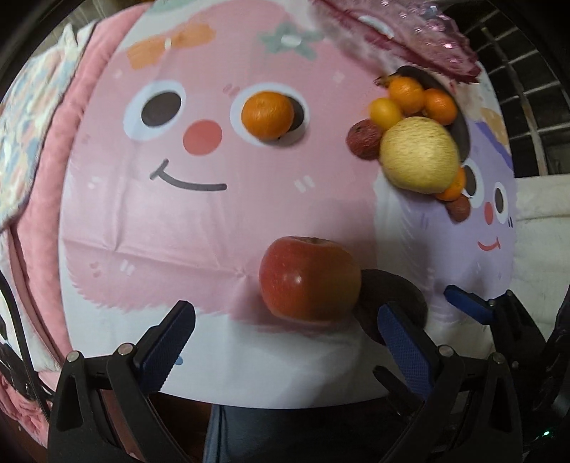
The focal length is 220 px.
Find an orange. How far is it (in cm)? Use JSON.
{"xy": [268, 113], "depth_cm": 13.7}
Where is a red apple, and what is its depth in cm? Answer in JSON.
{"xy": [309, 279], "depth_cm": 11.8}
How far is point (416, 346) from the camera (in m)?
0.069
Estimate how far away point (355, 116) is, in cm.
17.7
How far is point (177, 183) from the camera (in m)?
0.161
